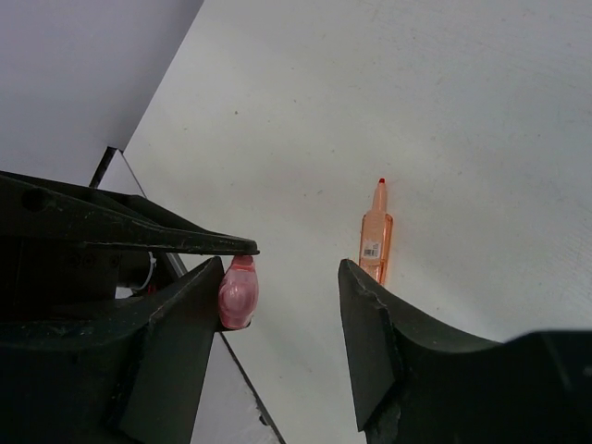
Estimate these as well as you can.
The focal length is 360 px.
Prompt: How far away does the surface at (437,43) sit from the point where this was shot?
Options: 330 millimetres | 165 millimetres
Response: 330 millimetres

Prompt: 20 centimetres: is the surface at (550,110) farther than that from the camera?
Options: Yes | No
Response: Yes

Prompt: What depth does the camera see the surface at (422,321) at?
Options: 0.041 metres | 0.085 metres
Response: 0.085 metres

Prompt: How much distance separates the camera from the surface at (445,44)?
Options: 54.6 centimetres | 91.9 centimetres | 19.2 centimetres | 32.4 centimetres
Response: 32.4 centimetres

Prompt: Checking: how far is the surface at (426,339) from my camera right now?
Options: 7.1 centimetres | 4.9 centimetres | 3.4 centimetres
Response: 7.1 centimetres

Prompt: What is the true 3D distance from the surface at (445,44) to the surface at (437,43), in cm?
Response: 0.9 centimetres

